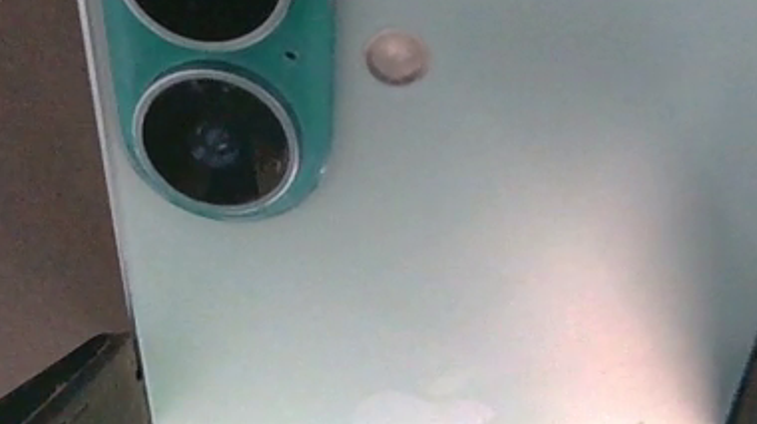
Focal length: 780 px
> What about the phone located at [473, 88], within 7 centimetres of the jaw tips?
Yep.
